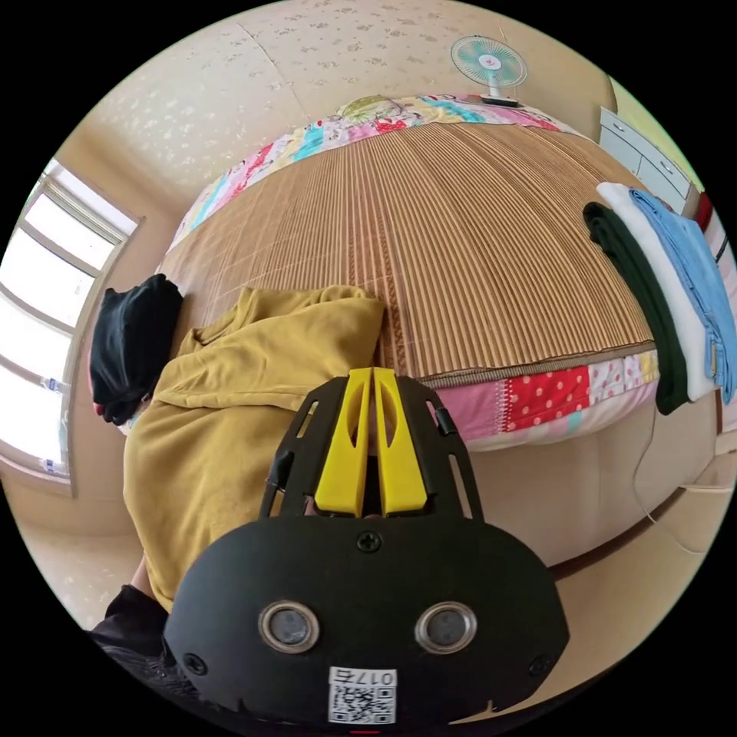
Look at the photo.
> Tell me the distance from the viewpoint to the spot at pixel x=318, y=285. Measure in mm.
304 millimetres.
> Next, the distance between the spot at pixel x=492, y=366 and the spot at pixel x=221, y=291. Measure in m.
0.529 metres.
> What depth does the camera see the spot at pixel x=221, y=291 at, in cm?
39.5 centimetres.
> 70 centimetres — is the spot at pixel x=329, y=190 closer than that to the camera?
Yep.
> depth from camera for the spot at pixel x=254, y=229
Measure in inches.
17.0 inches.
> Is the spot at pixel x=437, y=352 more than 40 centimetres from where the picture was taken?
Nope.
